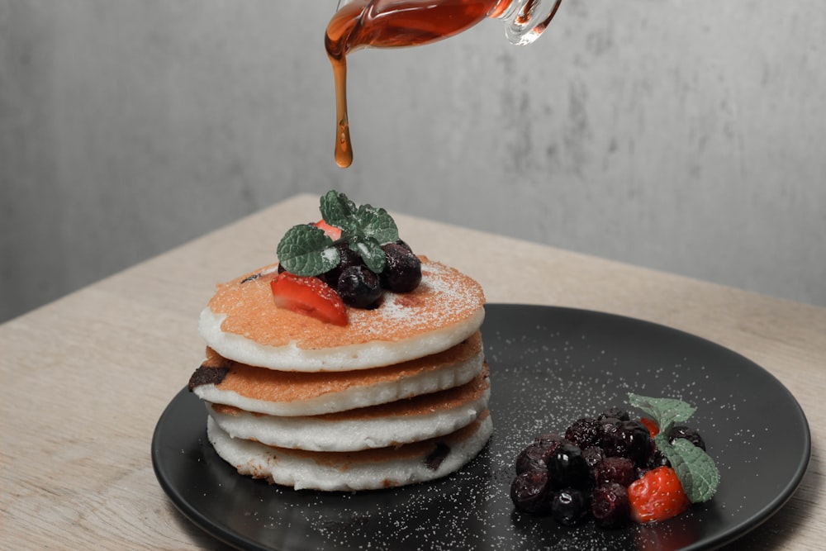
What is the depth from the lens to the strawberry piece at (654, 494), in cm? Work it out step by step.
Opposite edges: (630, 514), (683, 489)
Actual span across the view ≈ 1.9 cm
Apparent span = √((683 − 630)² + (514 − 489)²) = 59 px
Focal length ≈ 1760 px
Depth = focal length × actual span / apparent span = 1760 × 1.9 / 59 = 56.7 cm
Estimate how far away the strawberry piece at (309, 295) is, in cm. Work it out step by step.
Opposite edges: (270, 284), (346, 308)
Actual span across the view ≈ 2.8 cm
Apparent span = √((346 − 270)² + (308 − 284)²) = 80 px
Depth = focal length × actual span / apparent span = 1760 × 2.8 / 80 = 61.6 cm
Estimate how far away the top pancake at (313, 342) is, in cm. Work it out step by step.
Opposite edges: (199, 324), (484, 312)
Actual span across the view ≈ 9.9 cm
Apparent span = √((484 − 199)² + (324 − 312)²) = 285 px
Depth = focal length × actual span / apparent span = 1760 × 9.9 / 285 = 61.1 cm
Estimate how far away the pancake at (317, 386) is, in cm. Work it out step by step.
Opposite edges: (187, 385), (481, 370)
Actual span across the view ≈ 10.2 cm
Apparent span = √((481 − 187)² + (385 − 370)²) = 294 px
Depth = focal length × actual span / apparent span = 1760 × 10.2 / 294 = 61.1 cm
